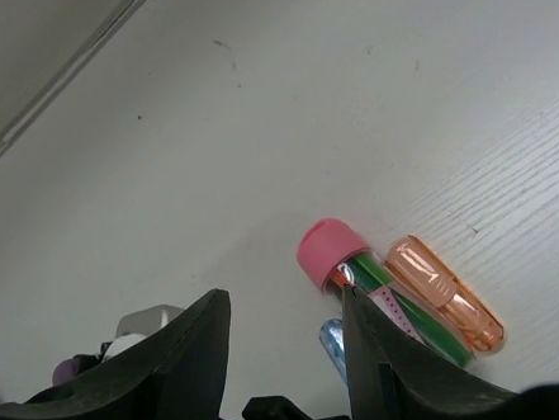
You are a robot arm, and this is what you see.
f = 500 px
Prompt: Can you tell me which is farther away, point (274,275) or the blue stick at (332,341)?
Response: Point (274,275)

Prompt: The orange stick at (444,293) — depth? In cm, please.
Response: 29.2 centimeters

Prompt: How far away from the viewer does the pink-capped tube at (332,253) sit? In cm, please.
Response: 30.6 centimeters

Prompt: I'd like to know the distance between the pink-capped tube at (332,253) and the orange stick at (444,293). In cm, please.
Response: 7.1 centimeters

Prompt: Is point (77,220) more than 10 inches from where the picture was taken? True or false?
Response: True

